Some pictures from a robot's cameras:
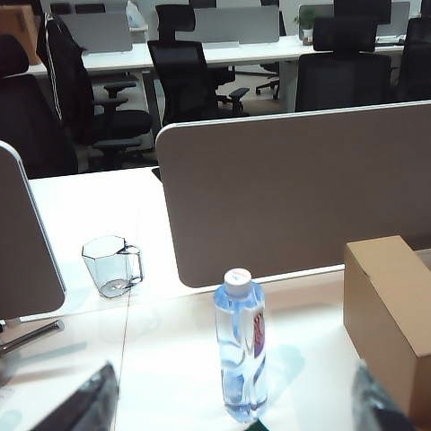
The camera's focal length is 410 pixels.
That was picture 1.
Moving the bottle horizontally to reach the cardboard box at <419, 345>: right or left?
right
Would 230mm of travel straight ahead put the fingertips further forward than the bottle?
no
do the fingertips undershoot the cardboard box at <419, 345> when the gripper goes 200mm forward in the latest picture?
yes
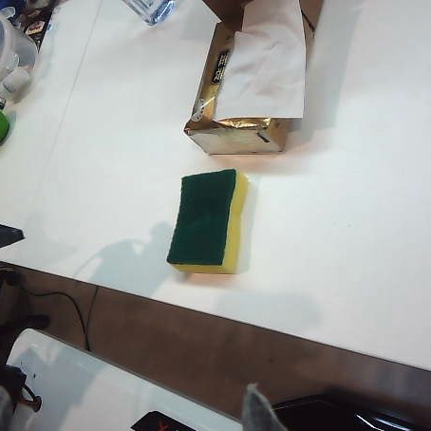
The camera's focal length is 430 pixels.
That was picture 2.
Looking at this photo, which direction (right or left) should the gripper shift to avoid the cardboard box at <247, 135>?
left
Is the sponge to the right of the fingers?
yes
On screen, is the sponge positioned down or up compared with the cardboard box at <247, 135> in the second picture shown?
down
